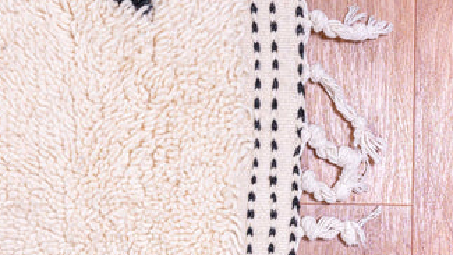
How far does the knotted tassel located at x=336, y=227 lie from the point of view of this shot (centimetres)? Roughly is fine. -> 79 centimetres
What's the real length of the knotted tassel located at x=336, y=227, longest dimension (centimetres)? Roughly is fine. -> 9 centimetres
